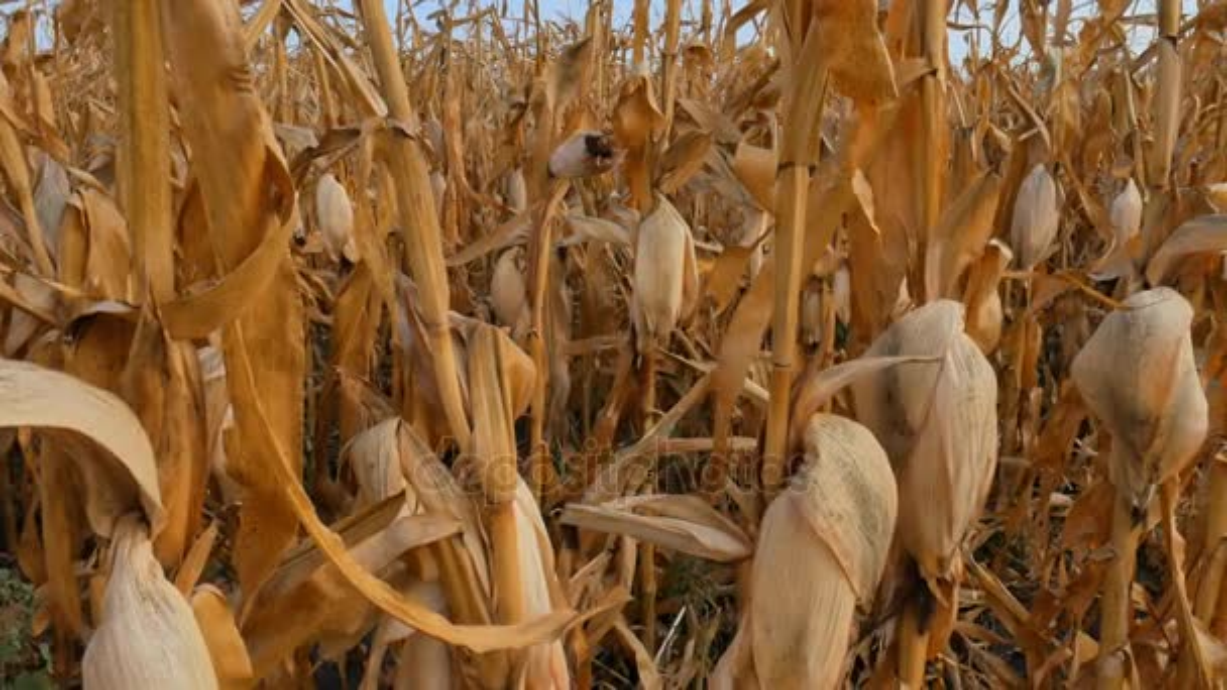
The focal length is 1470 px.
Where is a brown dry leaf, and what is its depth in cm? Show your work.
Location: (666, 525)
Endpoints: (568, 507), (749, 541)
Size in pixels = √((749 - 568)² + (541 - 507)²) = 184 px
Physical size ≈ 15.6 cm
Distance = focal length · physical size / size in pixels = 1470 · 15.6 / 184 = 124.6 cm
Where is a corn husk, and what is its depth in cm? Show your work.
Location: (933, 430)
Endpoints: (925, 305), (943, 576)
Size in pixels = √((943 - 925)² + (576 - 305)²) = 272 px
Physical size ≈ 22.8 cm
Distance = focal length · physical size / size in pixels = 1470 · 22.8 / 272 = 123.2 cm
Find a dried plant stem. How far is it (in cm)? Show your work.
Location: (792, 249)
Endpoints: (771, 495), (812, 31)
Size in pixels = √((812 - 771)² + (495 - 31)²) = 466 px
Physical size ≈ 37.1 cm
Distance = focal length · physical size / size in pixels = 1470 · 37.1 / 466 = 117.0 cm
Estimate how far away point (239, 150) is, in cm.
102.5
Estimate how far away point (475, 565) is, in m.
1.234
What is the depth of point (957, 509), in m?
1.218
